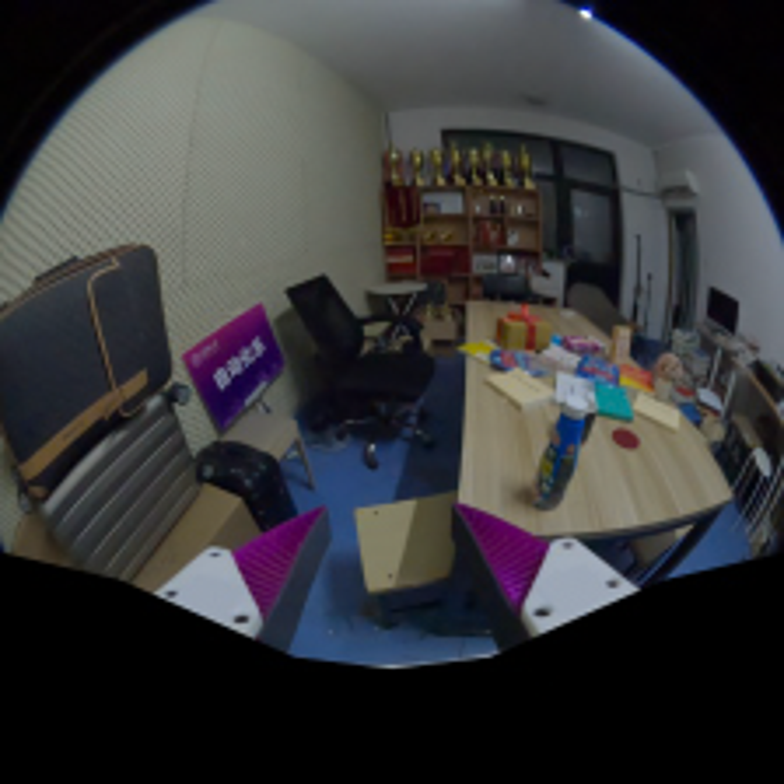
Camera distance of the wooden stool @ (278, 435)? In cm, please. 124.0 centimetres.
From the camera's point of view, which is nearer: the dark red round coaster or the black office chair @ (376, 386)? The dark red round coaster.
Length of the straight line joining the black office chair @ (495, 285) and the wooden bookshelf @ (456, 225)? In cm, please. 112.9 centimetres.
